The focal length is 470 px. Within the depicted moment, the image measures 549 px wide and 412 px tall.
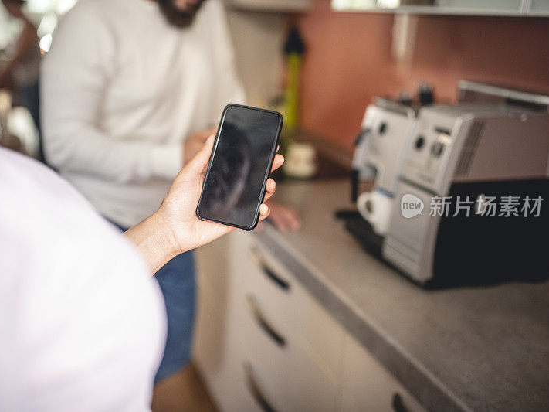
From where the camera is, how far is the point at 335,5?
1.46m

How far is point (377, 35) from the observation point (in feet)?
5.47

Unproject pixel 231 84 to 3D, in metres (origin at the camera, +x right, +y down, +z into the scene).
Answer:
(-0.14, -0.39, 1.48)

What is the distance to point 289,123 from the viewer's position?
86.4 inches

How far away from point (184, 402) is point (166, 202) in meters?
1.41

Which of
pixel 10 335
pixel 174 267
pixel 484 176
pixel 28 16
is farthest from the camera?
pixel 28 16

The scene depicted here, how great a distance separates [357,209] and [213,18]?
703 millimetres

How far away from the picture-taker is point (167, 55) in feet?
3.91

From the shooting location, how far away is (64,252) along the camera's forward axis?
0.29 metres

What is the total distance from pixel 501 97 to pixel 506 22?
0.24 m

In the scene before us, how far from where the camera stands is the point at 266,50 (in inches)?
88.0

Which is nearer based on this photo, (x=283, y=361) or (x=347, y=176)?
(x=283, y=361)

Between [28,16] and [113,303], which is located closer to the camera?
[113,303]

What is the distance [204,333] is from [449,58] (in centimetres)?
131

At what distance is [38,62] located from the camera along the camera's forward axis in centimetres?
278

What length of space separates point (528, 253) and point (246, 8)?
1604mm

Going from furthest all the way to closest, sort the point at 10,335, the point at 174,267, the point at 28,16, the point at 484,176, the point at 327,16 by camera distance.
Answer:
the point at 28,16 → the point at 327,16 → the point at 174,267 → the point at 484,176 → the point at 10,335

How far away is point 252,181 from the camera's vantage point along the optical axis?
2.29ft

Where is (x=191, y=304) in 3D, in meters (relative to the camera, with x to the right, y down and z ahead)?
(-0.25, 0.30, 1.42)

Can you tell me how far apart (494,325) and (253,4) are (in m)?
1.55

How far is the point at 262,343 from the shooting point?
1335 mm

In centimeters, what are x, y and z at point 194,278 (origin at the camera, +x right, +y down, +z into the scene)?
(-24, 22, 141)

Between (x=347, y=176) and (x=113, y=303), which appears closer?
(x=113, y=303)
